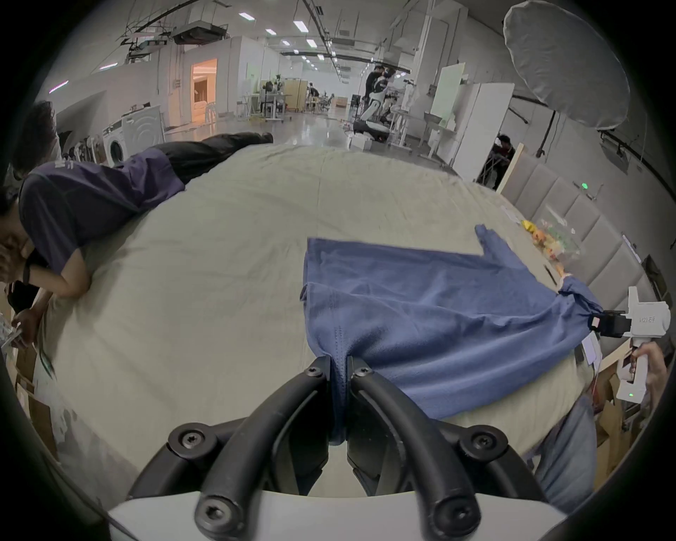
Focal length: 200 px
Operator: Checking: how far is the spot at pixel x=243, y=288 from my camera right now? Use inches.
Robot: The camera is 10.7 in from the spot at pixel x=243, y=288.
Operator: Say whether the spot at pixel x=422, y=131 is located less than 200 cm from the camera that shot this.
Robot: No
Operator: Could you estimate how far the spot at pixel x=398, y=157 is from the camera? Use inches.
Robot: It's 107.2 in away.
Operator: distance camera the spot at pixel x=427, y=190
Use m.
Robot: I'd estimate 0.649 m.
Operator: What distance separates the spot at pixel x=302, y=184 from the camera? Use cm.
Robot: Roughly 51.9 cm from the viewpoint.
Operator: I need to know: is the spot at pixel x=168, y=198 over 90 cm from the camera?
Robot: No
